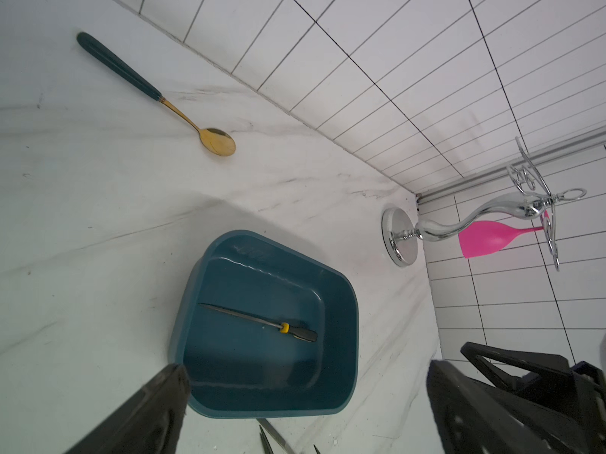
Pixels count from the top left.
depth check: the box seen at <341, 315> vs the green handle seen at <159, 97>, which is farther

the box

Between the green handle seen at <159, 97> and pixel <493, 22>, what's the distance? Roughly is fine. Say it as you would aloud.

four hundred eighty-four millimetres

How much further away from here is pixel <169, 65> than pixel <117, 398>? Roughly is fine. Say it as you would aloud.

one hundred seventeen millimetres

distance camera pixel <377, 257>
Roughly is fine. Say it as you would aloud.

six hundred three millimetres

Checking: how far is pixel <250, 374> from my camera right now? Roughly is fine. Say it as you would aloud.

three hundred thirteen millimetres

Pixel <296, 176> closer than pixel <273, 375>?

no

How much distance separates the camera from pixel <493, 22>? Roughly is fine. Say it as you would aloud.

three hundred eighty-four millimetres

